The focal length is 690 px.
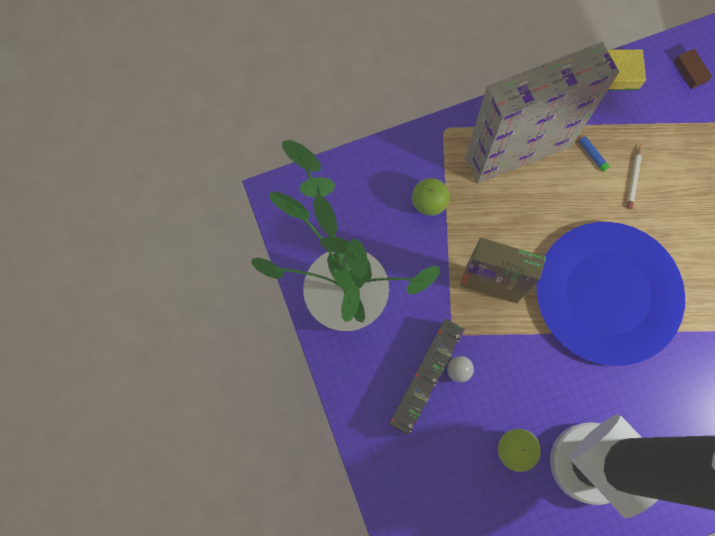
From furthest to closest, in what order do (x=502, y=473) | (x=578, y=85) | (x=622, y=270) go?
1. (x=622, y=270)
2. (x=502, y=473)
3. (x=578, y=85)

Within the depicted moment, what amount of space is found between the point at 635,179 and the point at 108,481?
1.385m

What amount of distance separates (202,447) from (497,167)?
1028mm

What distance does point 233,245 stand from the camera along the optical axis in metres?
1.851

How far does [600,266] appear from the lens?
1183mm

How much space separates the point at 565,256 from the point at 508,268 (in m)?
0.219

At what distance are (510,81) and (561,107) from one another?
0.331 feet

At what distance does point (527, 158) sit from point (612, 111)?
0.204 metres

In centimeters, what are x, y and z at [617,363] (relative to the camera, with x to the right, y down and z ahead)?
(42.7, 15.7, 112.9)

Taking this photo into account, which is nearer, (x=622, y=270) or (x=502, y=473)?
(x=502, y=473)

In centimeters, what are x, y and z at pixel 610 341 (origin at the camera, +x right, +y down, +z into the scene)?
(42.2, 12.2, 114.7)

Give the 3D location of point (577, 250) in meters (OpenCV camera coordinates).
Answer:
(0.379, -0.031, 1.185)

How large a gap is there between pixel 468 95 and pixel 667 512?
1.237 m

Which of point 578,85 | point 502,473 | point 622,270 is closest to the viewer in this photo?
point 578,85

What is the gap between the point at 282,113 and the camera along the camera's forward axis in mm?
1944

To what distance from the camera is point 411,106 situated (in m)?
1.939

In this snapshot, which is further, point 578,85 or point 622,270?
point 622,270

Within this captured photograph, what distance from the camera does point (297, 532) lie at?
1.665 metres

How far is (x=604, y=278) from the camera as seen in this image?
1177 mm

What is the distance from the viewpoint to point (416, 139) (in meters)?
1.257

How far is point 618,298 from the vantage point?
116.8 cm

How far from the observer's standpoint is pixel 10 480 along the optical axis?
1716 millimetres
